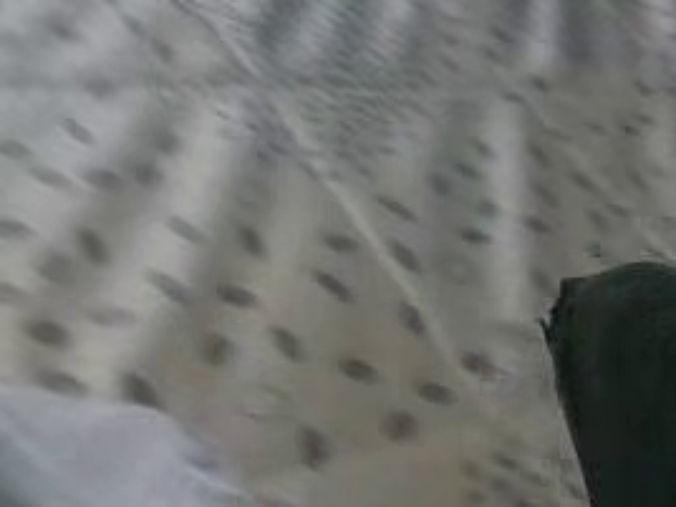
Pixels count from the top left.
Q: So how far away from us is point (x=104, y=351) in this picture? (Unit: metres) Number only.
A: 0.178
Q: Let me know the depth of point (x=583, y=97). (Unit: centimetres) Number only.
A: 34.0
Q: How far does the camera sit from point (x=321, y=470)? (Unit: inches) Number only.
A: 7.2
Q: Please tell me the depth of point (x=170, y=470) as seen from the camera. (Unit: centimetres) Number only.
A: 16.1
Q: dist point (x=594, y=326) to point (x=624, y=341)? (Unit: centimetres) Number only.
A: 0.6
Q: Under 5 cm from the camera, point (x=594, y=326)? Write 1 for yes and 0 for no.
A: 0
